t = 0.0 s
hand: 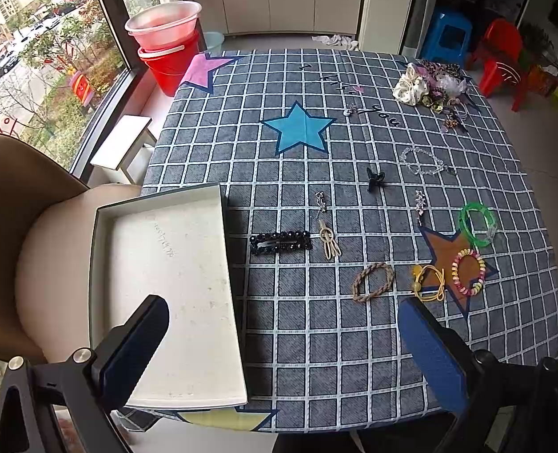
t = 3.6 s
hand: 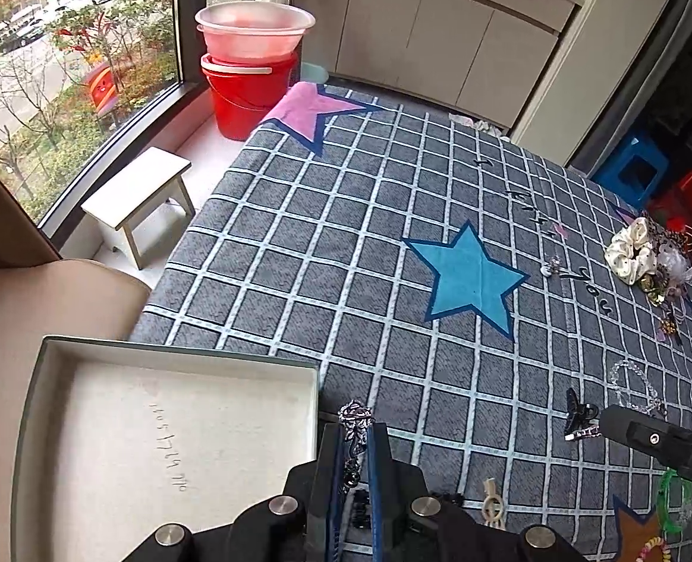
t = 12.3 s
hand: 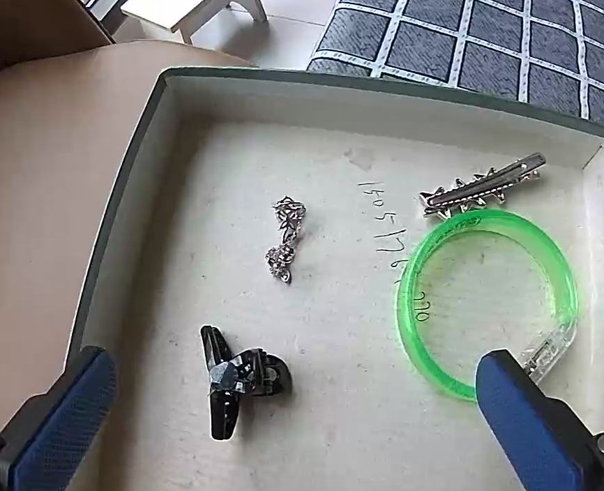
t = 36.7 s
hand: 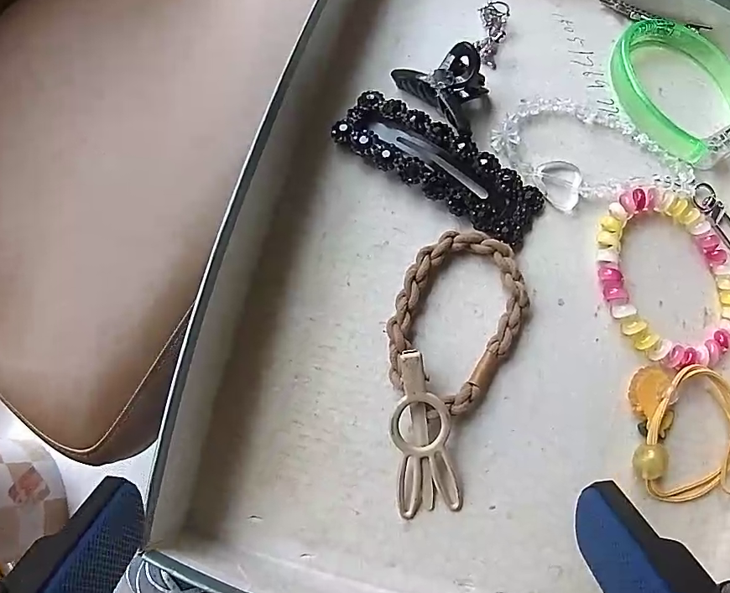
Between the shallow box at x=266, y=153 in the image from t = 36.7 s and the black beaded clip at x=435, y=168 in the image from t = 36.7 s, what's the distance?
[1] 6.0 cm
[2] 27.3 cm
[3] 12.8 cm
[1] 6.0 cm
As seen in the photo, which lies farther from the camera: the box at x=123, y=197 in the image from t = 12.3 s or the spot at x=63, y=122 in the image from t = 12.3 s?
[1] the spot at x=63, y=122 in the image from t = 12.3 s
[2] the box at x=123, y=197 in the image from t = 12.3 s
[1] the spot at x=63, y=122 in the image from t = 12.3 s
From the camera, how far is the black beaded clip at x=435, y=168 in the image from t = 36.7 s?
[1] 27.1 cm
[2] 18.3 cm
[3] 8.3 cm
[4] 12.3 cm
[2] 18.3 cm
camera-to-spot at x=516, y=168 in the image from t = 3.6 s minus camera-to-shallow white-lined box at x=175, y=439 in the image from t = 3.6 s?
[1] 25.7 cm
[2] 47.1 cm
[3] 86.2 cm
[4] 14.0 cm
[1] 25.7 cm
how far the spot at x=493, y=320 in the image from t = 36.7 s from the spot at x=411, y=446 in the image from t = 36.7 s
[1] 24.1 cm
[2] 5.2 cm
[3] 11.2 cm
[2] 5.2 cm
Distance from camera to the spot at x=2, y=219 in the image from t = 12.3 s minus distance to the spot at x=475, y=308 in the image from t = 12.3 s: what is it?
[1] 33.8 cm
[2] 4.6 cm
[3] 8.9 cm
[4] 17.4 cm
[4] 17.4 cm
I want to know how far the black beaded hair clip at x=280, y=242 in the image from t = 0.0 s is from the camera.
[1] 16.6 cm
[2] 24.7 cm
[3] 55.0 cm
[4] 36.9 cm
[4] 36.9 cm
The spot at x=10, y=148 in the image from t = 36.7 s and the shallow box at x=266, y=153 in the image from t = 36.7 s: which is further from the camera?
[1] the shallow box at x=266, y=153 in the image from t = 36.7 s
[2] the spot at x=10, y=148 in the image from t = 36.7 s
[2] the spot at x=10, y=148 in the image from t = 36.7 s
